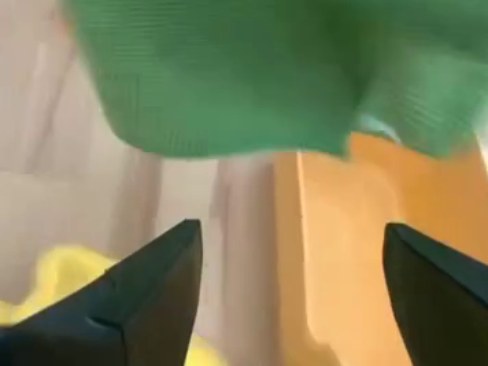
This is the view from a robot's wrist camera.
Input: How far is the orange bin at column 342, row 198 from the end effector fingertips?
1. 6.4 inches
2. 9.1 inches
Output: 2. 9.1 inches
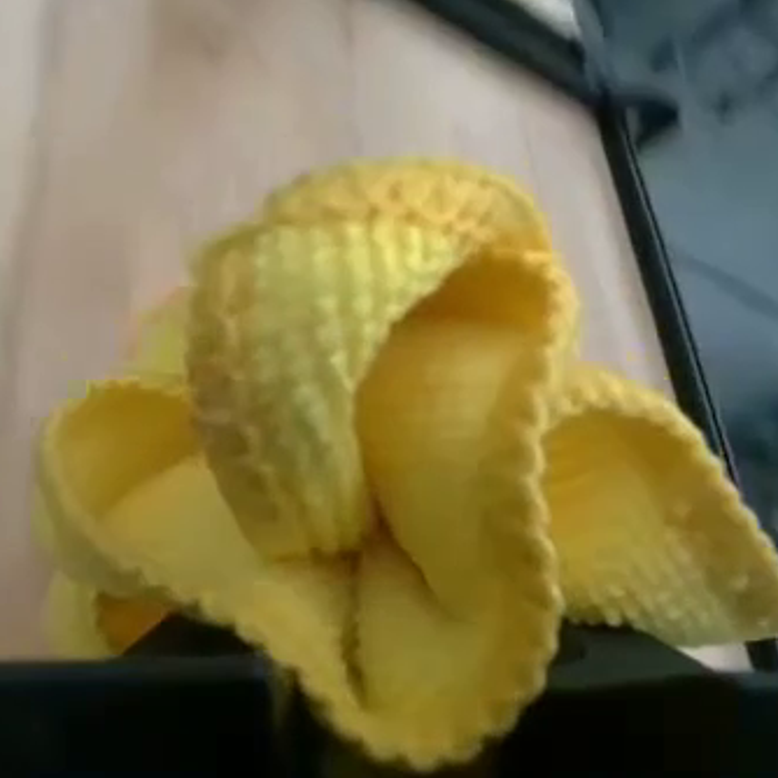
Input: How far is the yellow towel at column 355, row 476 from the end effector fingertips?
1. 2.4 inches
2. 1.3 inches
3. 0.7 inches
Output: 2. 1.3 inches
